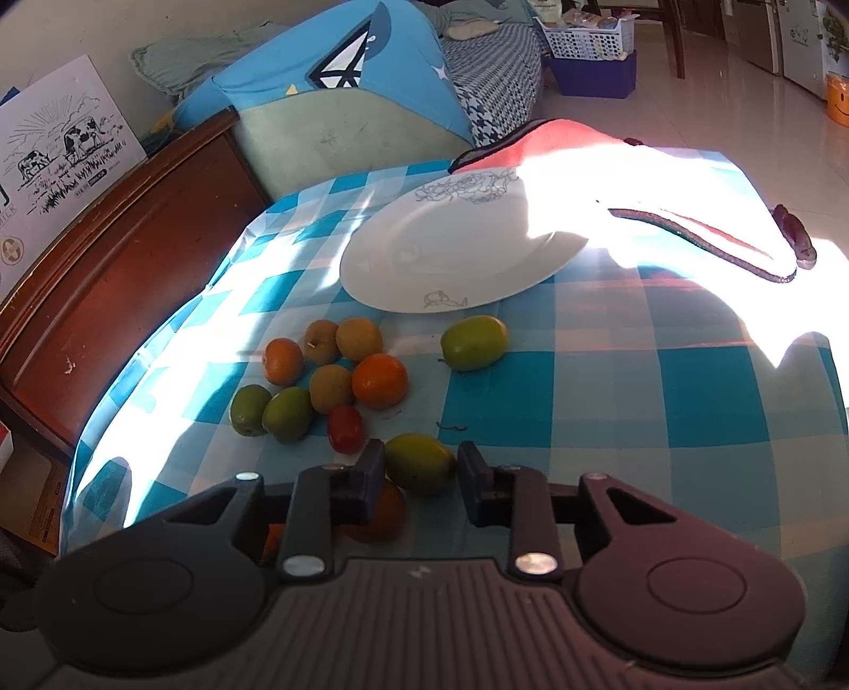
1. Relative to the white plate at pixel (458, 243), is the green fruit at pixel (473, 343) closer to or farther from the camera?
closer
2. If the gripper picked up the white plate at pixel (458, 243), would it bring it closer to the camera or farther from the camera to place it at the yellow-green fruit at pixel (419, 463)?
closer
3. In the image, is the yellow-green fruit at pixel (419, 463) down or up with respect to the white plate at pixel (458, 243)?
down
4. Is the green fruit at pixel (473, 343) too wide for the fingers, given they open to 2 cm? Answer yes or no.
yes
